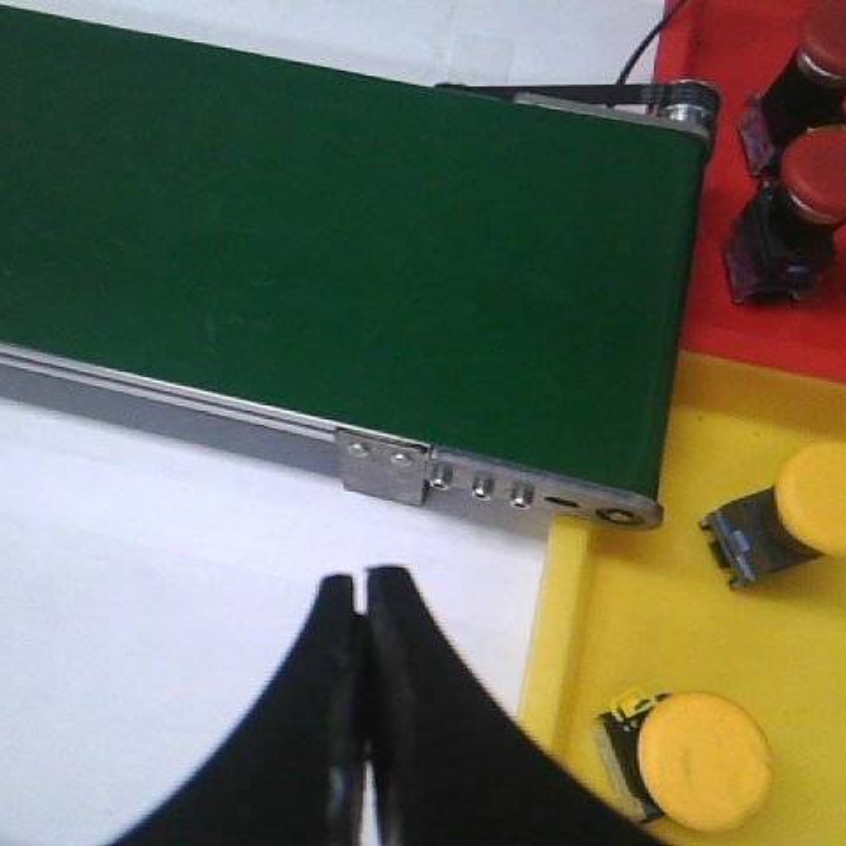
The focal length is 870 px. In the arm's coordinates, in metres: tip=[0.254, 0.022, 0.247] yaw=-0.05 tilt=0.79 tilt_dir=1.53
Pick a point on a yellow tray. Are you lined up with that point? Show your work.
Yellow tray: at (818, 647)
Going straight down, the gripper lands at: (384, 749)
Offset right in the image ≈ 0.166 m
Offset up in the image ≈ 0.034 m
Image right, in the arm's axes = (cos(yaw), sin(yaw)) = (cos(-0.05), sin(-0.05)) = (0.999, -0.050)
Image up, in the arm's axes = (-sin(yaw), cos(yaw)) = (0.050, 0.999)
Move = offset right * image right + offset up * image up = 0.166 * (0.999, -0.050) + 0.034 * (0.050, 0.999) = (0.168, 0.026) m
New position = tip + move = (0.254, 0.022) + (0.168, 0.026) = (0.422, 0.048) m
Distance to move = sqrt(0.168^2 + 0.026^2) = 0.170 m
Lined up (within 0.02 m)? 0.170 >= 0.02, so no
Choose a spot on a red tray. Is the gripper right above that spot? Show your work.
Red tray: at (734, 44)
Going straight down, the gripper lands at: (384, 749)
Offset right in the image ≈ 0.185 m
Offset up in the image ≈ 0.330 m
Image right, in the arm's axes = (cos(yaw), sin(yaw)) = (cos(-0.05), sin(-0.05)) = (0.999, -0.050)
Image up, in the arm's axes = (-sin(yaw), cos(yaw)) = (0.050, 0.999)
Move = offset right * image right + offset up * image up = 0.185 * (0.999, -0.050) + 0.330 * (0.050, 0.999) = (0.201, 0.320) m
New position = tip + move = (0.254, 0.022) + (0.201, 0.320) = (0.455, 0.342) m
Distance to move = sqrt(0.201^2 + 0.320^2) = 0.378 m
Lined up (within 0.02 m)? 0.378 >= 0.02, so no
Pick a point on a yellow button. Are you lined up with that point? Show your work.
Yellow button: at (702, 748)
Going straight down, the gripper lands at: (384, 749)
Offset right in the image ≈ 0.092 m
Offset up in the image ≈ -0.004 m
Image right, in the arm's axes = (cos(yaw), sin(yaw)) = (cos(-0.05), sin(-0.05)) = (0.999, -0.050)
Image up, in the arm's axes = (-sin(yaw), cos(yaw)) = (0.050, 0.999)
Move = offset right * image right + offset up * image up = 0.092 * (0.999, -0.050) + (-0.004) * (0.050, 0.999) = (0.092, -0.009) m
New position = tip + move = (0.254, 0.022) + (0.092, -0.009) = (0.346, 0.013) m
Distance to move = sqrt(0.092^2 + (-0.009)^2) = 0.092 m
Lined up (within 0.02 m)? 0.092 >= 0.02, so no
